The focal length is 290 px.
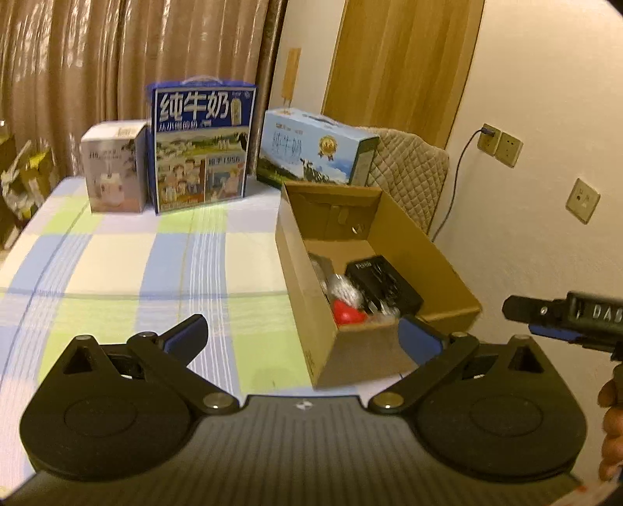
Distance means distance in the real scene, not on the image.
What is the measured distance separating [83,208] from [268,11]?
128.9 cm

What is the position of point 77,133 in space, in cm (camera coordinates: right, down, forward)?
(-128.8, -64.6, 118.4)

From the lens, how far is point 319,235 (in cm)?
60.8

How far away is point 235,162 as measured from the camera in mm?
631

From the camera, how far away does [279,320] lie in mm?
430

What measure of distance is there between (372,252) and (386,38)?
620 mm

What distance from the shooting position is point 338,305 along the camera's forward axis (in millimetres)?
394

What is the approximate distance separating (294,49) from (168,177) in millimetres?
786

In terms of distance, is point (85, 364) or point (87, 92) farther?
point (87, 92)

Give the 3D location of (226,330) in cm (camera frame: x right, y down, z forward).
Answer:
(-11.2, 12.0, 39.6)

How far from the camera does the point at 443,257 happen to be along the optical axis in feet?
1.329

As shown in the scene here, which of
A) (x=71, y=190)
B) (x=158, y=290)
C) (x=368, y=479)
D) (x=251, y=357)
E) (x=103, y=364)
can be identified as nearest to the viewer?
(x=368, y=479)

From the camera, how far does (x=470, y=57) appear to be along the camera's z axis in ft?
2.401

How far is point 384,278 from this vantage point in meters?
0.470

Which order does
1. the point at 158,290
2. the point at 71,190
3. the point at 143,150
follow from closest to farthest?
1. the point at 158,290
2. the point at 143,150
3. the point at 71,190

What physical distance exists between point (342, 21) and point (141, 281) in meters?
0.785

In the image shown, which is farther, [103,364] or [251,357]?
[251,357]

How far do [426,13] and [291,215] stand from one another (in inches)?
31.43

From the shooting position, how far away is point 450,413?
0.165ft

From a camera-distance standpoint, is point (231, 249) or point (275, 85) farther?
point (275, 85)

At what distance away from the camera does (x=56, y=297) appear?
35.0 centimetres

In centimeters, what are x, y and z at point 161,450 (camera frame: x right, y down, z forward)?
(-2.7, 3.9, 4.1)

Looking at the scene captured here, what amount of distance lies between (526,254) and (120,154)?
105.1 cm
